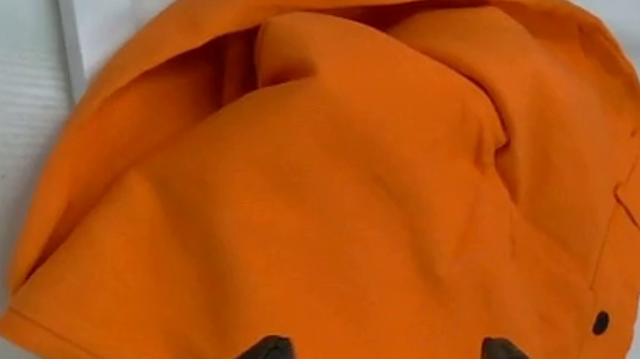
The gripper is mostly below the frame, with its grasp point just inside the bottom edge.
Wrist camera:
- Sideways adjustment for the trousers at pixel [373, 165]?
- left 1.3 centimeters
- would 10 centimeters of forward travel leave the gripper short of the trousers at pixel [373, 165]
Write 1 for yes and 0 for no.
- 1
